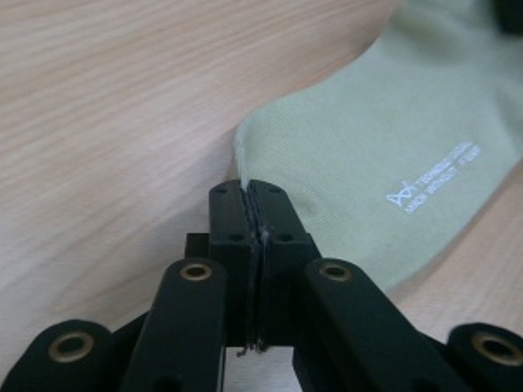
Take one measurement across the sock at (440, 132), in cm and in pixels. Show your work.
True size ≈ 7.9 cm
Edge pixels: (365, 52), (494, 190)
Apparent size = √((494 − 365)² + (190 − 52)²) = 189 px
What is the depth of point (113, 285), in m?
0.11
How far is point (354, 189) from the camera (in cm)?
12.4
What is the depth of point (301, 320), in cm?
7.2
